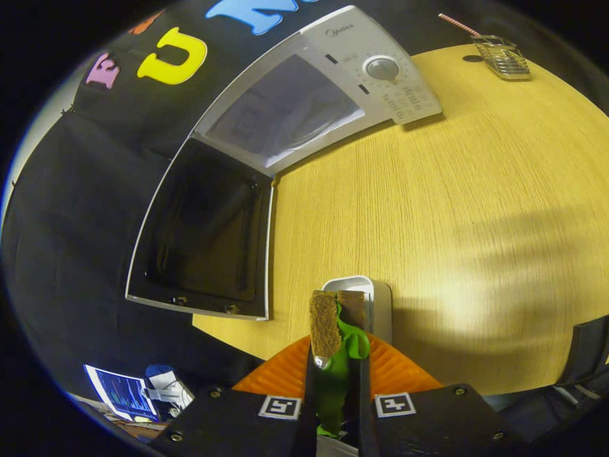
[request] What is the distance between the camera and the round wooden table at [500, 196]? Tell me briefly.
[reply] It's 0.182 metres away.
[request] Camera-to-microwave at [331, 90] range? Tell me briefly.
[reply] Looks like 0.305 metres.
[request] what is distance of the white tray at [377, 298] to the camera
Tell me briefly.
[reply] That's 0.210 metres.
[request] In three-dimensional space, how far apart are the white tray at [377, 298] and the surface at [311, 120]? Tell me briefly.
[reply] I get 0.356 metres.
